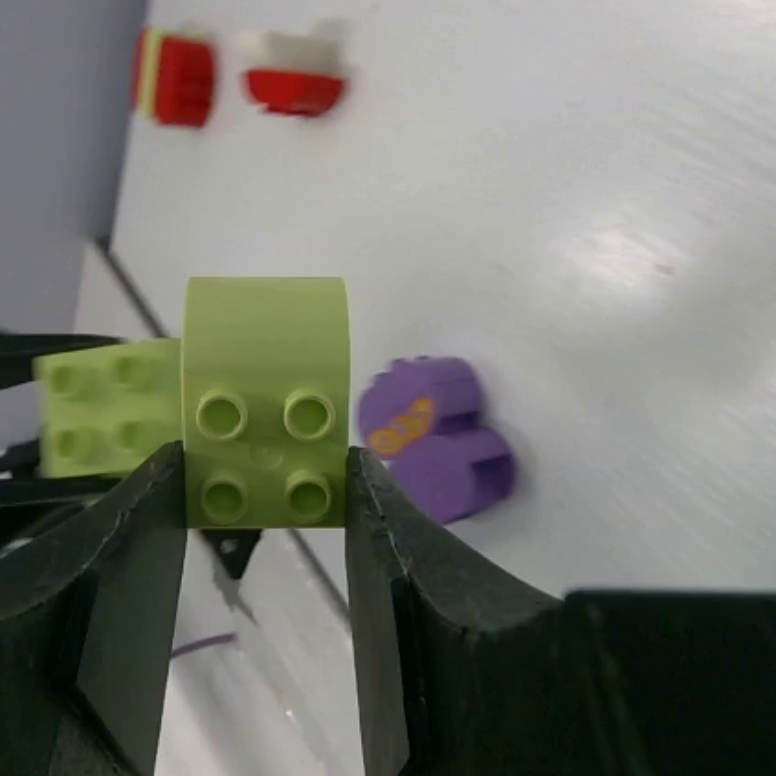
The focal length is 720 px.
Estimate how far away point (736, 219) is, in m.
0.242
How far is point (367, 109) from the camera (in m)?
0.390
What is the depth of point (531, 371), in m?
0.320
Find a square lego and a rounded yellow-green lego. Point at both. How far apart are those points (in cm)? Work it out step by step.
Square lego: at (110, 408), depth ≈ 17.7 cm
Rounded yellow-green lego: at (265, 404), depth ≈ 13.7 cm
Gap across the image ≈ 4.0 cm
Depth gap = 17.7 − 13.7 = 4.0 cm
Distance = √(gap across the image² + depth gap²) = √(4.0² + 4.0²) = 5.7 cm
